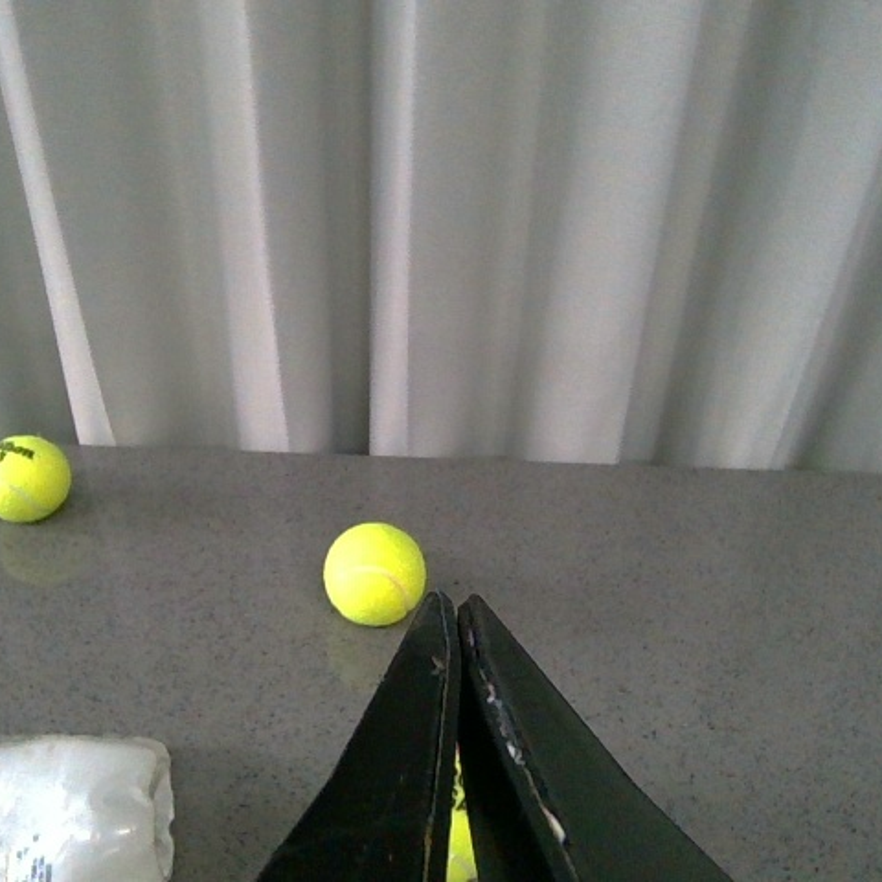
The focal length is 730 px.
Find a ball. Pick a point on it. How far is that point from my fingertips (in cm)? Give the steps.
Where the fingertips would meet: pixel (434, 614), depth: about 10.0 cm
Ball: pixel (373, 568), depth: about 46.8 cm
Ahead = object depth - fingertip depth = 46.8 - 10.0 = 36.8 cm
Right of the fingertips: about -1.0 cm
Down from the fingertips: about 5.3 cm
Total distance = sqrt(ahead^2 + right^2 + down^2) = sqrt(36.8^2 + (-1.0)^2 + 5.3^2) = 37.2 cm
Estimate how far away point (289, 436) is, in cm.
69.6
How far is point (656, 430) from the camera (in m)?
0.720
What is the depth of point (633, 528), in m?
0.603
